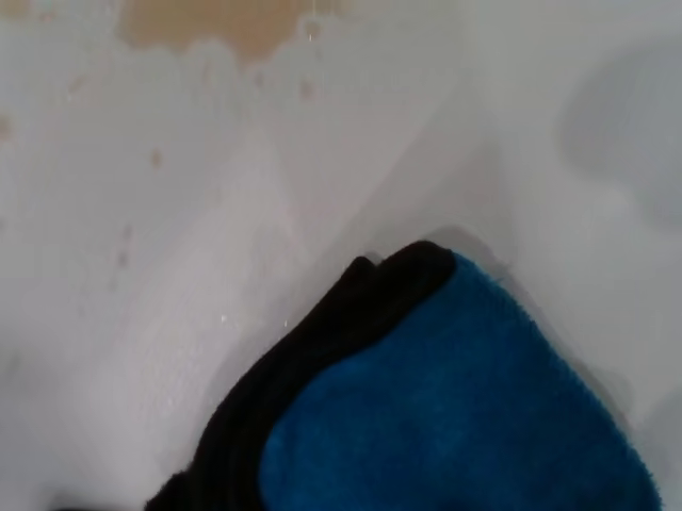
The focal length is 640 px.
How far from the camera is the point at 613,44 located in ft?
0.550

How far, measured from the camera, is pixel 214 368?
6.84 inches

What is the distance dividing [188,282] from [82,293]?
2.9 cm

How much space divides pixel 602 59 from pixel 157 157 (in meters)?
0.119

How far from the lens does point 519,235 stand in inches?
6.67

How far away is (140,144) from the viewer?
174 millimetres

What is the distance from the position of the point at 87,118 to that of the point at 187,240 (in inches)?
1.65

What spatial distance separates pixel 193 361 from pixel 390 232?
0.063 meters

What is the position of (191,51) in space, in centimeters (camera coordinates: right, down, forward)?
(-4.2, -5.5, 17.3)

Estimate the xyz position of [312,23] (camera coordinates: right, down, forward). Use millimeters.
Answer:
(-9, -61, 171)

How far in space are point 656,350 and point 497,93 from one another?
0.078 metres

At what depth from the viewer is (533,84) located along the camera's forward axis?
0.169 m

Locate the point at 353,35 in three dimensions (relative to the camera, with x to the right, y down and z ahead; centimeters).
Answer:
(0.1, -5.8, 17.0)

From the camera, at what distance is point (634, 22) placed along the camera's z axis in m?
0.167

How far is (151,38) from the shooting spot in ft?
0.568

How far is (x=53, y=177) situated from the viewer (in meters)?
0.175

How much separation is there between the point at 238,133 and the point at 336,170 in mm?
28

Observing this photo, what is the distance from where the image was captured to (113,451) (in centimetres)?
17.5
